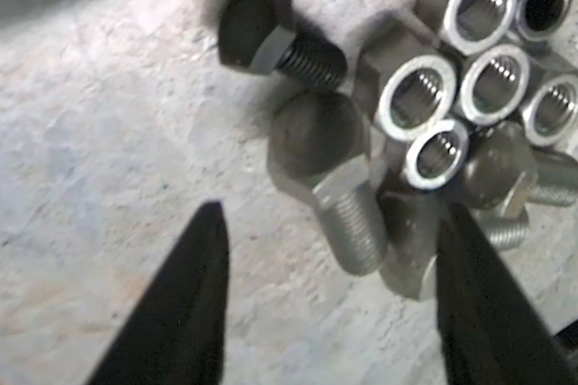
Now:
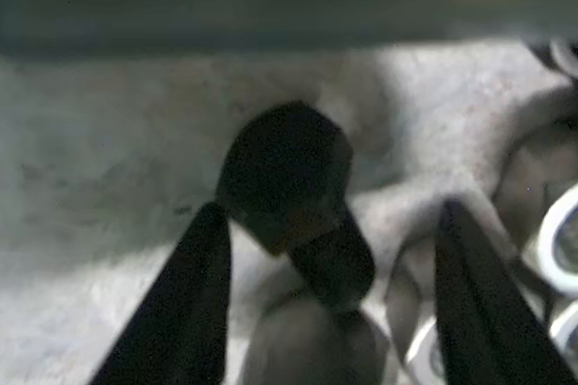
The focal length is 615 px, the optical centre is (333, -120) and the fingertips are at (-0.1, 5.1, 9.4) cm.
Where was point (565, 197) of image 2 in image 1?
out of view
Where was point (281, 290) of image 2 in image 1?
[283, 97]
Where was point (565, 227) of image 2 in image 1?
[462, 11]
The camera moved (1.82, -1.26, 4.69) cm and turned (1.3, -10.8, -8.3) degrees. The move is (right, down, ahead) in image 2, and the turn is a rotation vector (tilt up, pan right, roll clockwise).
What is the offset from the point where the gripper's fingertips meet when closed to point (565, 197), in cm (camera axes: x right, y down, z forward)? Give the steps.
Match in image 1: out of view, so can't triangulate
Depth by eye: about 9.9 cm
Right of the camera: about 3.8 cm
Down from the camera: about 4.8 cm
Offset = (right, down, depth) - fingertips = (3.8, 4.8, 9.9) - (-0.1, 5.1, 9.4) = (3.9, -0.3, 0.5) cm
Would the fingertips close on that exact spot? maybe
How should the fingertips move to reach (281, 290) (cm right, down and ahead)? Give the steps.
Match in image 1: (283, 97)
Lens distortion: small
Corrected for the turn = (283, 97) rotated by (-1.3, 10.8, 8.3) degrees = (367, 111)
Parallax in y = 111 - 290 = -179 px
Pixels from centre = 111 - (-120) = 231 px
Depth = (focal length * move down - pixels from centre * move ahead) / parallax = (615 * (-1.26) - 231 * 4.69) / (-179) = (-774.9 - 1083.39) / (-179) = -1858.29 / (-179) = 10.4 cm
Right of the camera: about -0.9 cm
Down from the camera: about 6.5 cm
Offset = (right, down, depth) - fingertips = (-0.9, 6.5, 10.4) - (-0.1, 5.1, 9.4) = (-0.8, 1.4, 1.0) cm
Would the fingertips close on that exact spot? maybe
